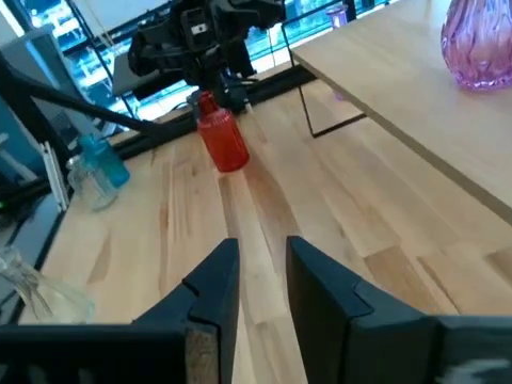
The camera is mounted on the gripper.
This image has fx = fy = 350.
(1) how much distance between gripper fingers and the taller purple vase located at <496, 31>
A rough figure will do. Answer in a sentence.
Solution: I'd put it at 0.22 m.
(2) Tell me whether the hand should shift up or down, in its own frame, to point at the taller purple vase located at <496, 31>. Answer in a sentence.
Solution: You'd move up.
